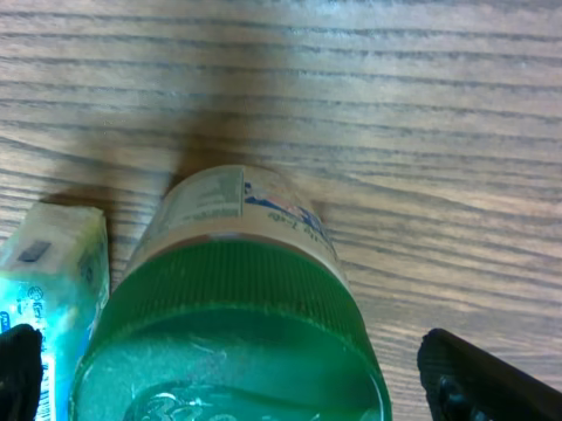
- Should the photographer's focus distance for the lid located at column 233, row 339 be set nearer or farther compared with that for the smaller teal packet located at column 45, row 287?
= nearer
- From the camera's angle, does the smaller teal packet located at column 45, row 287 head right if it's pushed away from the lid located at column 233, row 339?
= no
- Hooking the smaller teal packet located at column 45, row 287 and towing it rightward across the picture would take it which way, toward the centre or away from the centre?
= toward the centre
